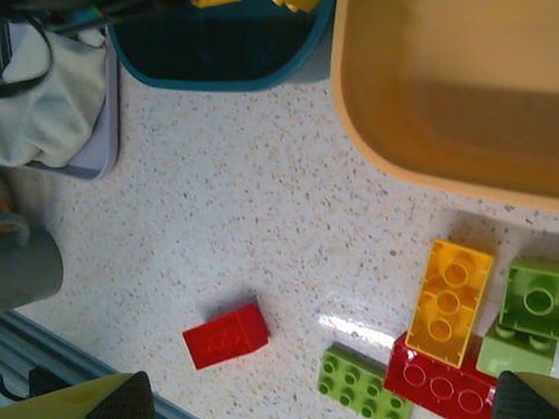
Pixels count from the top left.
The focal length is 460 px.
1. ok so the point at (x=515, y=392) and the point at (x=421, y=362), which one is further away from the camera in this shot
The farther one is the point at (x=421, y=362).
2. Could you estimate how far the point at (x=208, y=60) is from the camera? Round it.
Around 13 inches.
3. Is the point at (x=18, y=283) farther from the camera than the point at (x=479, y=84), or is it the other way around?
the point at (x=18, y=283)
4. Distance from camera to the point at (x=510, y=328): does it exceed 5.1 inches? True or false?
True
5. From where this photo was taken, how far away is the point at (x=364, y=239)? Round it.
The depth is 11 inches.
